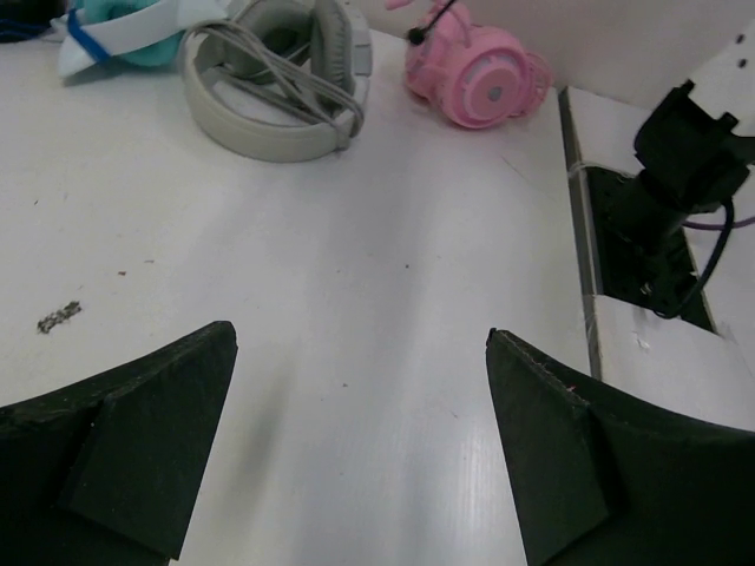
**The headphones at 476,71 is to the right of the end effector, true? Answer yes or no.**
yes

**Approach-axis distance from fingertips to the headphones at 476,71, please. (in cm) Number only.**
39.4

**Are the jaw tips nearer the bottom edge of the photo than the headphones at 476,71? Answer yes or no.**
yes

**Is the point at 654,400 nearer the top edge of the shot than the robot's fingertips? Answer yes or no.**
no

